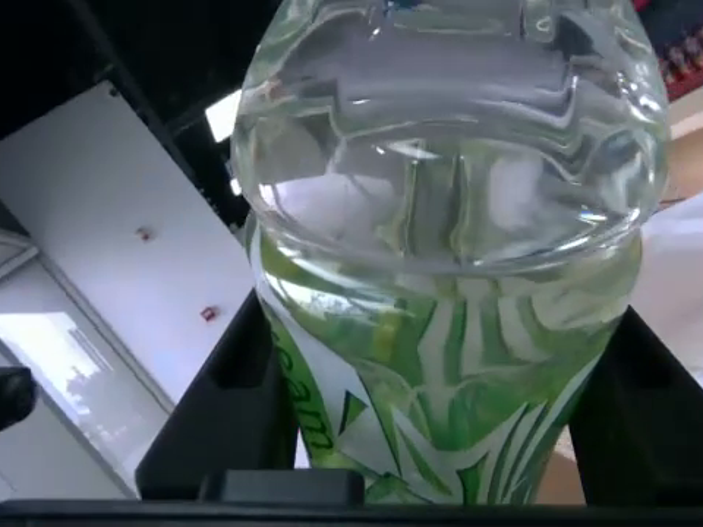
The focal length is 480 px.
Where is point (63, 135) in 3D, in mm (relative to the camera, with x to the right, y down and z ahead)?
(-1669, -749, 2901)

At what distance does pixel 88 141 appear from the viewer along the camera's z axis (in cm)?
290.9

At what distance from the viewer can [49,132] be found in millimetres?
2896

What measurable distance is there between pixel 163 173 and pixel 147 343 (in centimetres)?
101.3

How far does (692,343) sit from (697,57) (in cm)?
182.5

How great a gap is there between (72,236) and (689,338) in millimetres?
3103

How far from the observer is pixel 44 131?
2.893m

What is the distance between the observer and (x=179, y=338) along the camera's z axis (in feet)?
9.408

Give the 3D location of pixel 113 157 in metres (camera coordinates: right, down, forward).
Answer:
(-1.398, -0.628, 2.920)

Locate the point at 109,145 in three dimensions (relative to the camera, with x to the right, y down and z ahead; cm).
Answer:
(-142.3, -69.7, 291.9)

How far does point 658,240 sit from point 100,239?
297.6 centimetres

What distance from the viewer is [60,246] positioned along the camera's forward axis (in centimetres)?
286.7

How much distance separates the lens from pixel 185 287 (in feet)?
9.496

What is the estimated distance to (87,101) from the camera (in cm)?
292.3

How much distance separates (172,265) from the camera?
2901 mm

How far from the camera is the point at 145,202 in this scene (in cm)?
292.0
